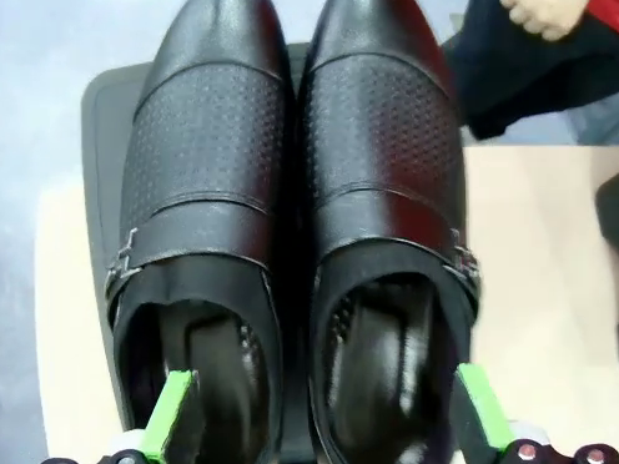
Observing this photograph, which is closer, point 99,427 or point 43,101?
point 99,427

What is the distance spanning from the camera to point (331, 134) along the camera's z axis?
7.37 inches

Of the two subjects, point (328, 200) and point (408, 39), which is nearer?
point (328, 200)

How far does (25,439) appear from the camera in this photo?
1.107 metres

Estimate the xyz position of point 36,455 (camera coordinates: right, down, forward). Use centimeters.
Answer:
(-85.3, 67.6, 109.7)

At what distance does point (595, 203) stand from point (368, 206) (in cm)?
30.6

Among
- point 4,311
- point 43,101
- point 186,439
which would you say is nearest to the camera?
point 186,439

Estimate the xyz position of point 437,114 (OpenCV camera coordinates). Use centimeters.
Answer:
(5.7, -5.3, 19.3)

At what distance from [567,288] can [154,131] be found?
33.6cm

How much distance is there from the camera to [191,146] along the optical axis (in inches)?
7.13

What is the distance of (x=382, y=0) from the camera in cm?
20.7

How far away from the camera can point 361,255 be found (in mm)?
153

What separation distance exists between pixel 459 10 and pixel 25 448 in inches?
82.94

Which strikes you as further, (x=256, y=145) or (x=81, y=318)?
(x=81, y=318)

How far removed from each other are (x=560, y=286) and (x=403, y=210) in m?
0.256

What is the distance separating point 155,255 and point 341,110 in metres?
0.097

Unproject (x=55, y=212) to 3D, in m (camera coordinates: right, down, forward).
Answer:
(-0.221, -0.019, 0.352)

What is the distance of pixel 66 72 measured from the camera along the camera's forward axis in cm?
139.4

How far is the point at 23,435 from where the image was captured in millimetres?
1109

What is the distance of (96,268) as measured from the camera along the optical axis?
0.251 metres

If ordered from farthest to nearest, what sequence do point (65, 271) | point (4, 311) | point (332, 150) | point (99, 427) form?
point (4, 311) → point (65, 271) → point (99, 427) → point (332, 150)

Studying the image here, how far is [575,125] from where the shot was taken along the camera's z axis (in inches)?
53.98

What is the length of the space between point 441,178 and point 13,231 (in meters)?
1.490
